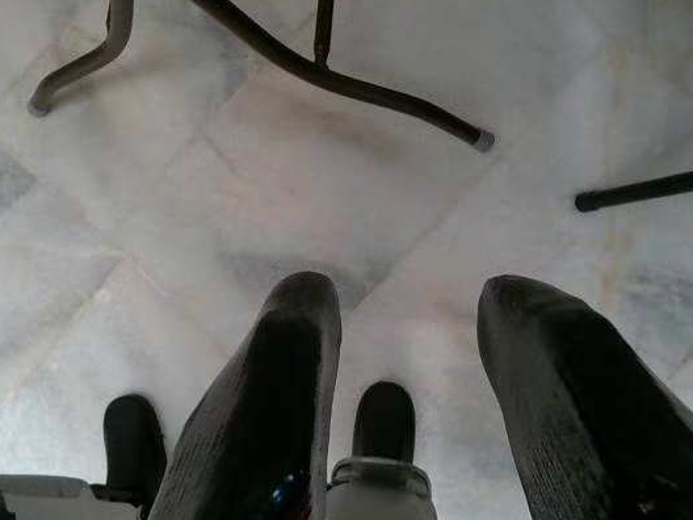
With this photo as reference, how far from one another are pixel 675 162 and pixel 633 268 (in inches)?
5.77

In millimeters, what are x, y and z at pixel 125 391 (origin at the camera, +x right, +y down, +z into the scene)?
(-285, 170, 672)

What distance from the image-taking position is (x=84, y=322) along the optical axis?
0.692 metres

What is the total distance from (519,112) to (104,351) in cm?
62.5

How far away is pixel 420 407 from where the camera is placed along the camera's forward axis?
644 millimetres

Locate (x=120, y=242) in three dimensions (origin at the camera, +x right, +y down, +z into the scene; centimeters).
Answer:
(-30.7, -2.4, 70.5)

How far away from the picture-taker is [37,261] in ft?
2.339

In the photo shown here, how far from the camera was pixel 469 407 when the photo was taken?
639 mm

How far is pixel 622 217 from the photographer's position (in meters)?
0.663

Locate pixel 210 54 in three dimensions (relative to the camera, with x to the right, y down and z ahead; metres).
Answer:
(-0.192, -0.290, 0.737)

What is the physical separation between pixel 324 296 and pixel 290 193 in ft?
2.021

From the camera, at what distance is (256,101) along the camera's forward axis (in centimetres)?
71.9

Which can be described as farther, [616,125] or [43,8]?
[43,8]

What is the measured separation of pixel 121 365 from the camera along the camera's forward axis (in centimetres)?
67.8

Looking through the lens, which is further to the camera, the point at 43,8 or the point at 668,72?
the point at 43,8

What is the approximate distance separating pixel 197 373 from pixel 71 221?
0.279 metres

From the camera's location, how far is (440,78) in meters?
0.706

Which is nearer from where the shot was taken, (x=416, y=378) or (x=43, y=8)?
(x=416, y=378)

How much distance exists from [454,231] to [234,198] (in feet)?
0.956

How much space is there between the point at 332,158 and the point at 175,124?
8.98 inches

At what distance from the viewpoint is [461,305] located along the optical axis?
65.8 cm
